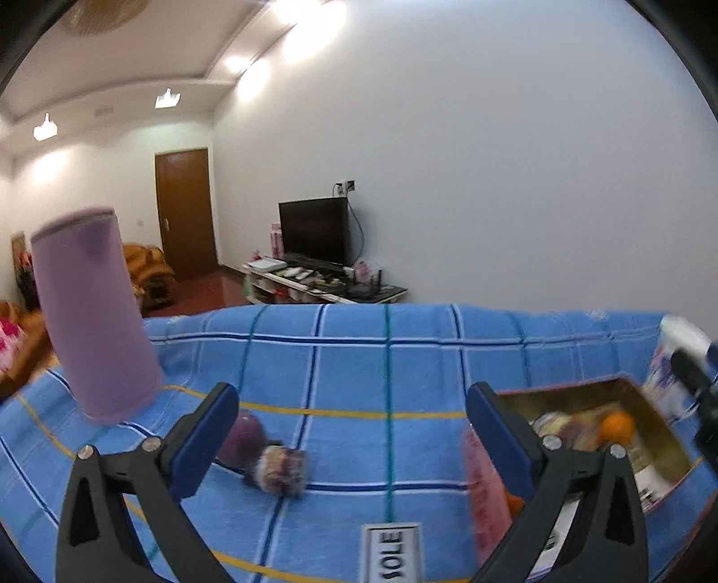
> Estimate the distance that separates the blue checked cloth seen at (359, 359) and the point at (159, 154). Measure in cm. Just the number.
457.6
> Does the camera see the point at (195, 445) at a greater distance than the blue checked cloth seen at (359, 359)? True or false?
false
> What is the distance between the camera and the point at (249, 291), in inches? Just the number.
98.9
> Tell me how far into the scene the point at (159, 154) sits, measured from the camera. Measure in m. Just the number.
2.909
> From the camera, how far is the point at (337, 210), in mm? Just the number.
1645
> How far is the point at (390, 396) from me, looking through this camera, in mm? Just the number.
253
